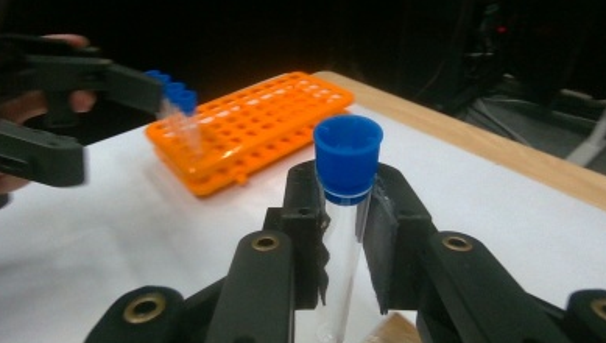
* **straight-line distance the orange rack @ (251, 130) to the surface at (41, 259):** 236 mm.
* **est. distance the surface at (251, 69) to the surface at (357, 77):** 557 mm.
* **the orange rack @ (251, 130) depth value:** 387 mm.
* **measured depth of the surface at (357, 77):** 1655 mm.
